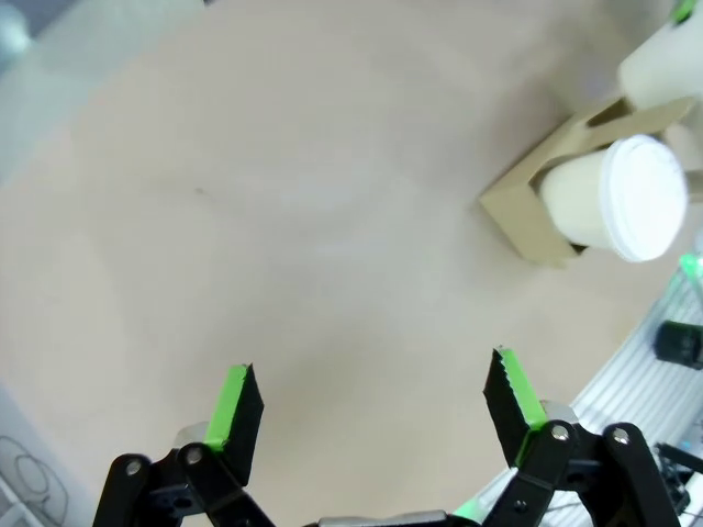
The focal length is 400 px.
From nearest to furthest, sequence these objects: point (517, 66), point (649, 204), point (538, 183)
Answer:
point (649, 204)
point (538, 183)
point (517, 66)

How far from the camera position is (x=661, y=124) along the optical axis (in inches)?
7.81

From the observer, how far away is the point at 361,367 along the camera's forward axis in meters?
0.371

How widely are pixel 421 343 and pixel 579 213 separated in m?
0.193

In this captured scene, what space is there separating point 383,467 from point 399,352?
0.124 metres

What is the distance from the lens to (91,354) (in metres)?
0.335

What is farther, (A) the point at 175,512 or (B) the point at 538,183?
(B) the point at 538,183

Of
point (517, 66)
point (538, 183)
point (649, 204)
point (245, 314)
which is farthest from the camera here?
point (517, 66)

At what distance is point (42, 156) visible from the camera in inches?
12.76

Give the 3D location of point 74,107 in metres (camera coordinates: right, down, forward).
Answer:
(-0.297, -0.174, 0.328)

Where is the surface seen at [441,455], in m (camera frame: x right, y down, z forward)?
(0.095, 0.196, 0.383)

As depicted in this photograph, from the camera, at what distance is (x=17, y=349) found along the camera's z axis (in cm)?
32.0

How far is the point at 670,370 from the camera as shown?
0.590m

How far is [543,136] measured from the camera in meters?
0.395

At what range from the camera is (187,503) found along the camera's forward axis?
8.6 centimetres

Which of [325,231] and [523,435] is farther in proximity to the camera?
[325,231]

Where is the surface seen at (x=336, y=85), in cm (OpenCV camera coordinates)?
(-1.4, -18.2, 36.5)

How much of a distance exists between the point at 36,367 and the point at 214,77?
14.18 inches

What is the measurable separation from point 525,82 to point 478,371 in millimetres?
326

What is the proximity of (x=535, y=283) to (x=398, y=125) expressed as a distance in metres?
0.218

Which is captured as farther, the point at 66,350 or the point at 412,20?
the point at 412,20

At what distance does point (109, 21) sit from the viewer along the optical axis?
0.329m

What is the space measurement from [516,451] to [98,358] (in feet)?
1.260
